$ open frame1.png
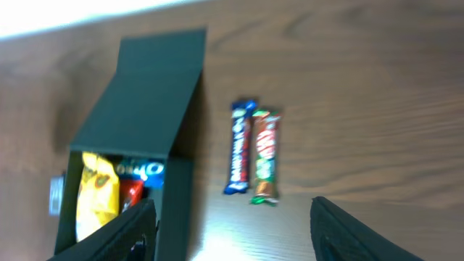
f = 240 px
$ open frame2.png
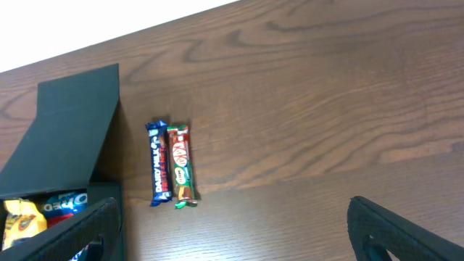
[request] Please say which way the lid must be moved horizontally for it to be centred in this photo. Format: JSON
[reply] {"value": "right"}
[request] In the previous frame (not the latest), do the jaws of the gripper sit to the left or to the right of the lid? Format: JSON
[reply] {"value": "right"}
